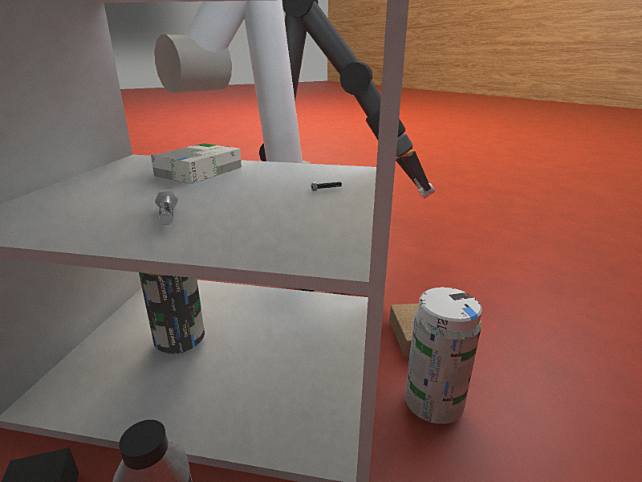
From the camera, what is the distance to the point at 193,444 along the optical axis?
1.300ft

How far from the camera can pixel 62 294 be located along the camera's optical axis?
0.496m

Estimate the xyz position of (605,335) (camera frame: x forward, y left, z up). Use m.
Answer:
(0.572, -0.401, -0.133)

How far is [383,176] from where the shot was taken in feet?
0.792

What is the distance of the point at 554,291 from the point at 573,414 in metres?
0.280

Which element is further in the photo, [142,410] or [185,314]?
[185,314]

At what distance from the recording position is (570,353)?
1.763ft

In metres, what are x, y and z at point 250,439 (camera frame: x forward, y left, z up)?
(0.402, 0.070, -0.197)

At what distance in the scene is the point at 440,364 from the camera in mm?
395

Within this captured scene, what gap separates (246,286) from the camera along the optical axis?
0.665 m

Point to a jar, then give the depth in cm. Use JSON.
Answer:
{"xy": [442, 354], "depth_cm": 39.0}

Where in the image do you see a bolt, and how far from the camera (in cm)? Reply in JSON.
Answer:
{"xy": [166, 205], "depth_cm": 36.5}

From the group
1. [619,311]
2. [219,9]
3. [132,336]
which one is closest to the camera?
[132,336]

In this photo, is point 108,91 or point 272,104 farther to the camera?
point 272,104

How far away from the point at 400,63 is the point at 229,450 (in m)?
0.368

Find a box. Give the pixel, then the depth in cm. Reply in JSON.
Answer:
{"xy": [196, 162], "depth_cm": 47.2}

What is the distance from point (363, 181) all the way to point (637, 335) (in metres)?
0.453

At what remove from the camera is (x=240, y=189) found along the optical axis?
1.501 ft

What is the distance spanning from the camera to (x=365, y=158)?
1.520 metres

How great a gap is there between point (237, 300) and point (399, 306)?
0.247 m
